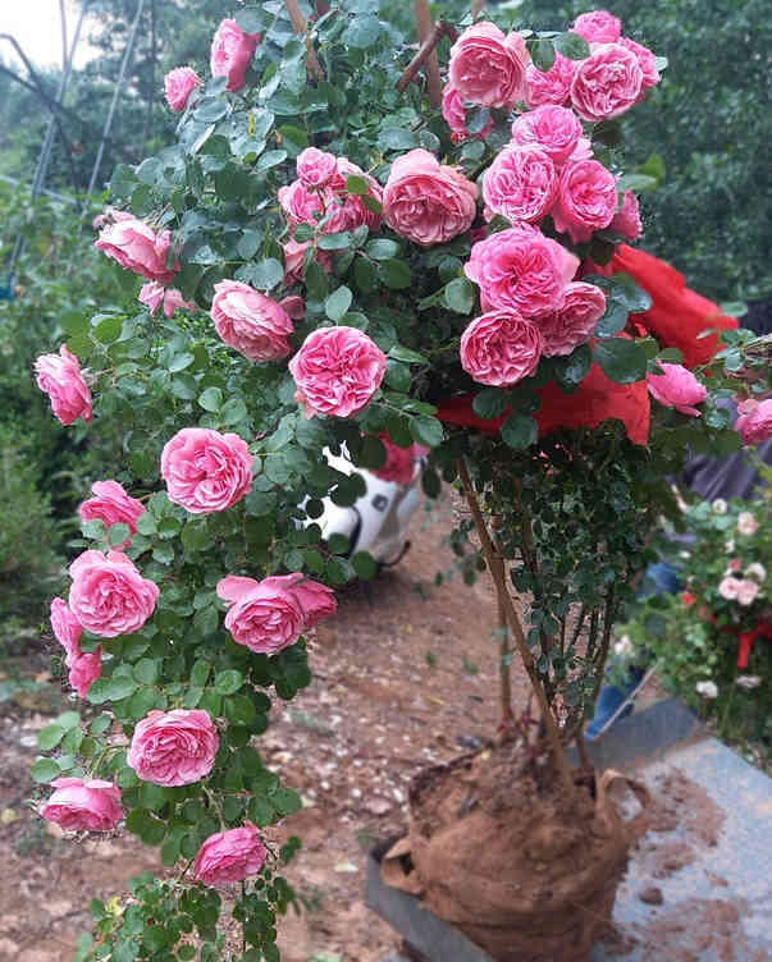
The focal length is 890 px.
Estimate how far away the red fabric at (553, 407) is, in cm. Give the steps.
Edges: (440, 407), (650, 424)
Physical size ≈ 27.9 cm
Apparent size = sqrt((650 - 440)^2 + (424 - 407)^2) = 211 px
Distance = focal length * physical size / apparent size = 890 * 27.9 / 211 = 117.7 cm
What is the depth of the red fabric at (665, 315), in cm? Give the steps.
Edges: (608, 262), (717, 350)
Physical size ≈ 22.1 cm
Apparent size = sqrt((717 - 608)^2 + (350 - 262)^2) = 140 px
Distance = focal length * physical size / apparent size = 890 * 22.1 / 140 = 140.5 cm
